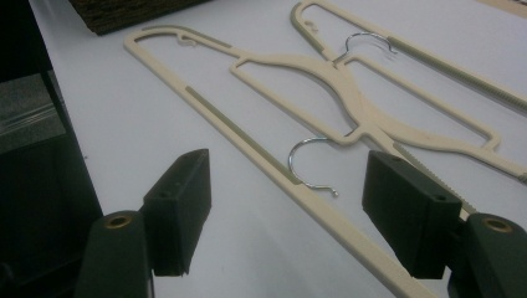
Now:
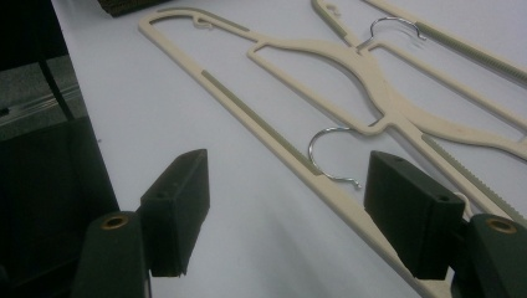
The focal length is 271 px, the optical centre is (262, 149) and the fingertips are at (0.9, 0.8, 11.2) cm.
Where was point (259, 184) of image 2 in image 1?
[241, 195]
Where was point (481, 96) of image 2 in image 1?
[447, 105]
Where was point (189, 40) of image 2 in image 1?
[173, 57]
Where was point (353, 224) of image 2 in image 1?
[331, 229]
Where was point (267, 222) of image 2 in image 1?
[250, 231]
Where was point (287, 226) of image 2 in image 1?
[269, 234]
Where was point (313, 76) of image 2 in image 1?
[293, 89]
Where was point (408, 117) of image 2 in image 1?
[381, 126]
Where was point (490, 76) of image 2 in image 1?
[455, 86]
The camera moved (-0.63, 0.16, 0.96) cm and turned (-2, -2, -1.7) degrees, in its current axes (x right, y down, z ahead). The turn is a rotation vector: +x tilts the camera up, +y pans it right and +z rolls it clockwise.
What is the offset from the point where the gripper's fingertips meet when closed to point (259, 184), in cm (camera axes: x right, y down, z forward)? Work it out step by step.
In image 1: (241, 195)
Lens distortion: small, but the point shifts too little to triangulate reliably
Depth by eye ≈ 18.2 cm
Right of the camera = (x − centre x) × depth ÷ focal length = (259 − 262) × 18.2 ÷ 271 = -0.2 cm
Down from the camera = (y − centre y) × depth ÷ focal length = (184 − 149) × 18.2 ÷ 271 = 2.4 cm
From the fingertips = (right, down, depth) − fingertips = (-0.2, 2.4, 18.2) − (0.9, 0.8, 11.2) = (-1.1, 1.6, 7.0) cm
Is that point where the fingertips would close? no
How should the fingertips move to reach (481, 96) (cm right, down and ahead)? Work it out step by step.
In image 1: (447, 105)
Lens distortion: small
Without the rotation = (447, 105) rotated by (2, 2, 1.7) degrees = (464, 100)
Shift in x = 464 − 481 = -17 px
Pixels from centre = 464 − 262 = 202 px
Depth = (focal length × move right − pixels from centre × move ahead) ÷ shift = (271 × (-0.63) − 202 × 0.96) ÷ (-17) = (-170.73 − 193.92) ÷ (-17) = -364.65 ÷ (-17) = 21.4 cm
Right of the camera ≈ 17.5 cm
Down from the camera ≈ -4.3 cm
From the fingertips = (right, down, depth) − fingertips = (17.5, -4.3, 21.4) − (0.9, 0.8, 11.2) = (16.6, -5.1, 10.2) cm
Is that point where the fingertips would close? no
